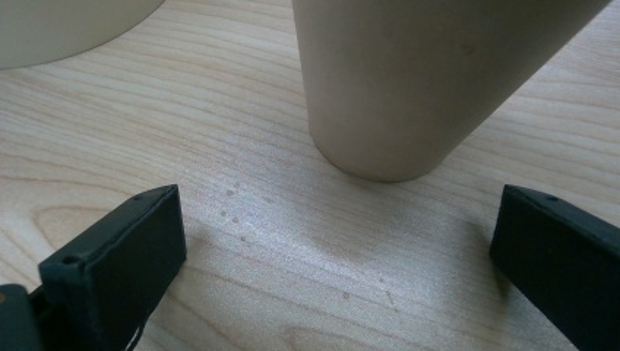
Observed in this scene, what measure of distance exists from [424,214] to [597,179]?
6.3cm

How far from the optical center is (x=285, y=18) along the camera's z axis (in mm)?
145

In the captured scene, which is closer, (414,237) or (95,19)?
(414,237)

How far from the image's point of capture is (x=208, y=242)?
0.329 ft

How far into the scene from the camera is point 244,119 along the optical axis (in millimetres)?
121

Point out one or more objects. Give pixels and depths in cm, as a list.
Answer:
- bowl (66, 29): 12.7 cm

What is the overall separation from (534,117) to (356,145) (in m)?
0.08

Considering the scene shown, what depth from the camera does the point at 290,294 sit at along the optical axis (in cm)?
9.4

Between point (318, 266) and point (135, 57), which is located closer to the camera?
point (318, 266)

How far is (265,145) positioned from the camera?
11.5 centimetres

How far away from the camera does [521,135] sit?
0.12 metres

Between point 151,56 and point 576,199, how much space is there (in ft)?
0.56

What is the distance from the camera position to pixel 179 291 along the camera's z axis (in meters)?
0.09

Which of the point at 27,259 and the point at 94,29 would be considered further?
the point at 94,29

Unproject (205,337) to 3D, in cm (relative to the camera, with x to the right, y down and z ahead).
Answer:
(-2.9, 4.6, 8.9)

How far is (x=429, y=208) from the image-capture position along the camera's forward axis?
105 millimetres

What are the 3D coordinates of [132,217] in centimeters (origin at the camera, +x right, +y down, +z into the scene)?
(-3.7, 0.9, 6.6)
